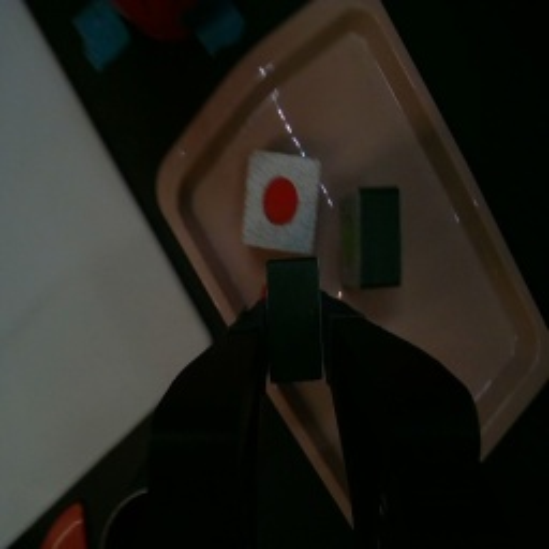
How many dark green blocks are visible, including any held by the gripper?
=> There are two dark green blocks visible.
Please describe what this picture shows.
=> The picture shows a dimly lit view of a dark gripper holding a green block above a pink tray that contains another green block and a white block with a red dot, with a large white surface to the left.
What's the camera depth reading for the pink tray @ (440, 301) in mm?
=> It's roughly 203 mm from the lens.
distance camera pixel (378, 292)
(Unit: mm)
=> Maybe 201 mm.
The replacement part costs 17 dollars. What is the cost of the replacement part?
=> The replacement part costs 17 dollars.
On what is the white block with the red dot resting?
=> A pink tray
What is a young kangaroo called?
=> A joey
